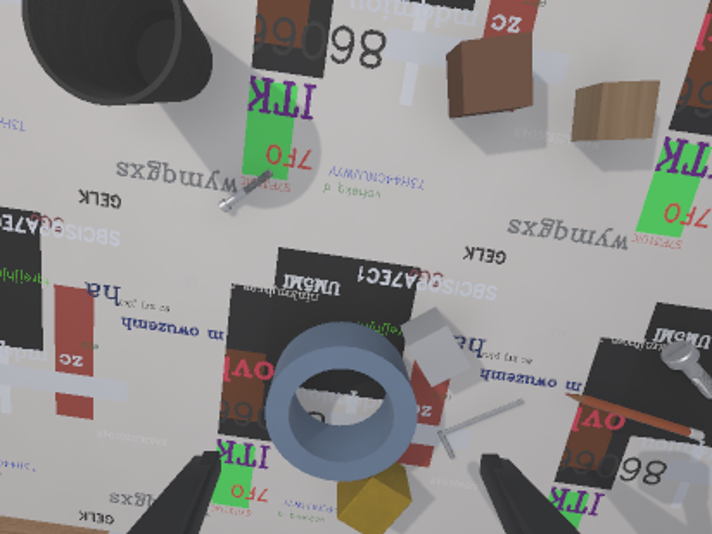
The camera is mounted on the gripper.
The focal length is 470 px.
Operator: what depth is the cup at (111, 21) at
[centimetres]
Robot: About 27.6 cm
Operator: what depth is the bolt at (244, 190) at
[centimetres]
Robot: About 33.3 cm
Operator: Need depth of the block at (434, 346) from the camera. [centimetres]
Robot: About 33.1 cm
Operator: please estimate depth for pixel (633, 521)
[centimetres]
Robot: About 42.1 cm
